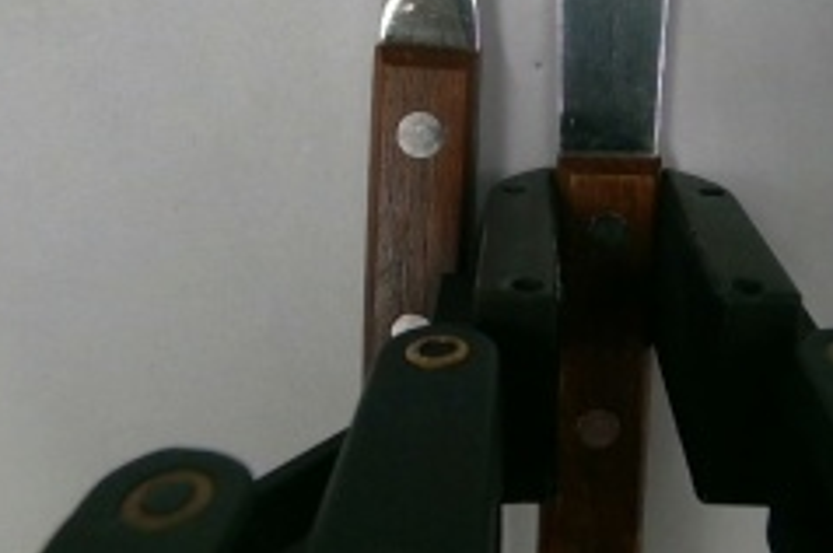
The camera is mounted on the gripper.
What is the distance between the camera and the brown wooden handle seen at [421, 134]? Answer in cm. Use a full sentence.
The brown wooden handle seen at [421, 134] appears at a camera distance of 9.4 cm.

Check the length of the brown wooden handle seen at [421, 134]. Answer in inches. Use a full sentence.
The longest measurement of the brown wooden handle seen at [421, 134] is around 1.3 in.

